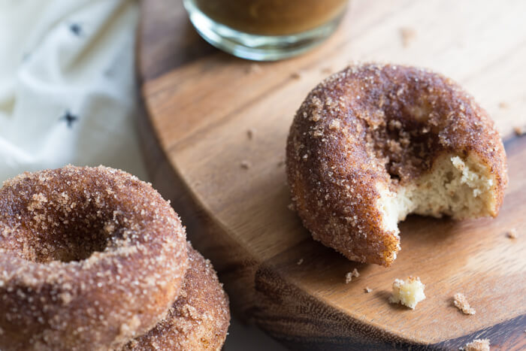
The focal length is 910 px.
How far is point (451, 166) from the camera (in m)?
0.331
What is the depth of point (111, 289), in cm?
27.5
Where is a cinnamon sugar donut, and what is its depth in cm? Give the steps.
Location: (390, 157)
Opposite edges: (288, 177), (500, 137)
Apparent size = √((500 - 288)² + (177 - 137)²) = 216 px
True size ≈ 7.8 cm
Depth = focal length × true size / apparent size = 910 × 7.8 / 216 = 32.9 cm
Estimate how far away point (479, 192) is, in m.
0.330
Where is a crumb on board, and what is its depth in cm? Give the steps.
Location: (407, 291)
Opposite edges: (389, 298), (424, 287)
Apparent size = √((424 - 389)² + (298 - 287)²) = 37 px
True size ≈ 1.3 cm
Depth = focal length × true size / apparent size = 910 × 1.3 / 37 = 32.0 cm
